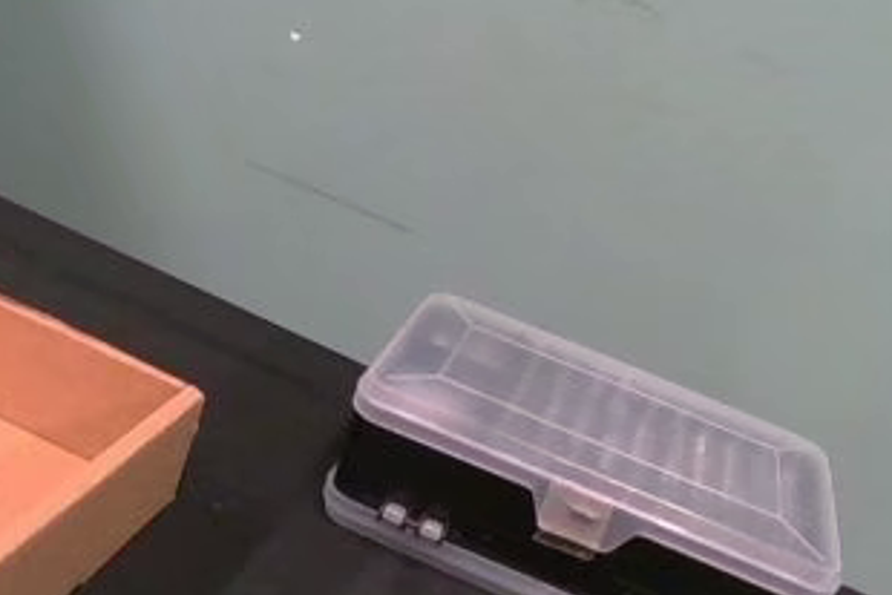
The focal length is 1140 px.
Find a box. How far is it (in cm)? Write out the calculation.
Location: (539, 469)
Edges: (354, 395), (833, 592)
Span in the image = sqrt((833 - 354)**2 + (592 - 395)**2) = 518 px
True span ~ 15.0 cm
Distance = focal length * true span / span in the image = 1140 * 15.0 / 518 = 33.0 cm
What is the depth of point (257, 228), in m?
0.760
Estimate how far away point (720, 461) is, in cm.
37.2
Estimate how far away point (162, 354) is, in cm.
41.4
